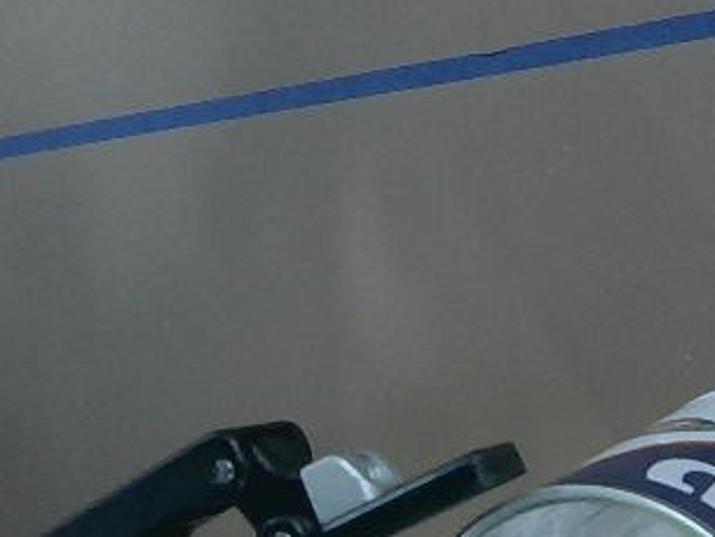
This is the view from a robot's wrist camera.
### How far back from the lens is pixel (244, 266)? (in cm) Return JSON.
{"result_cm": 49.0}

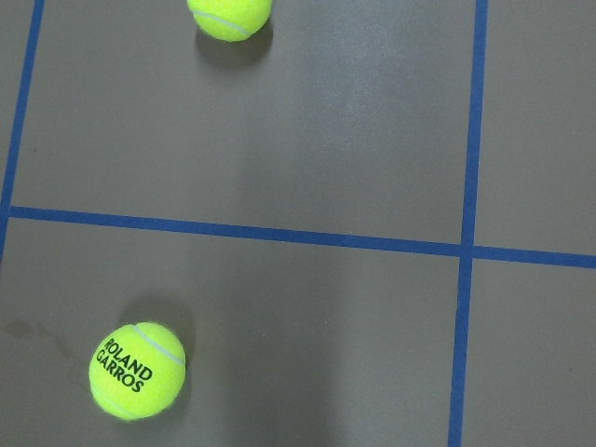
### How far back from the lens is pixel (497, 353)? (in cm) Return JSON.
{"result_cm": 33.7}

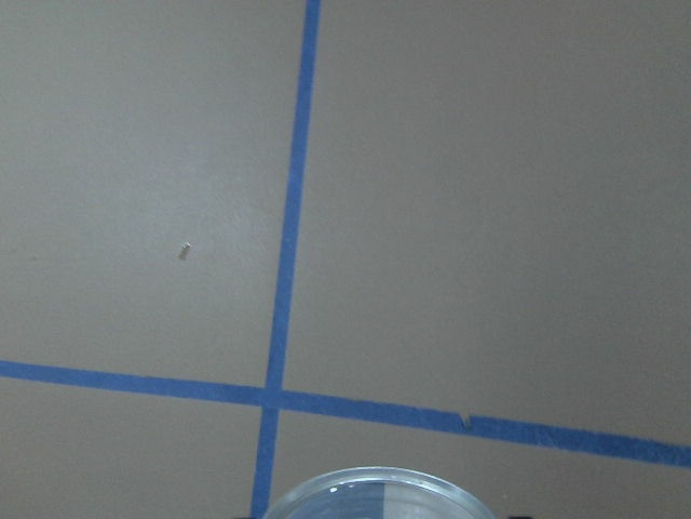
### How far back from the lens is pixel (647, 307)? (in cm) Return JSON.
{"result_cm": 23.6}

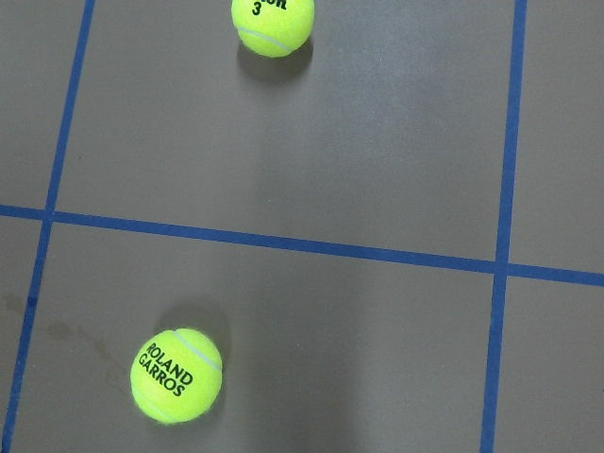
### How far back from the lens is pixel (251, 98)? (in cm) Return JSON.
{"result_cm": 39.6}

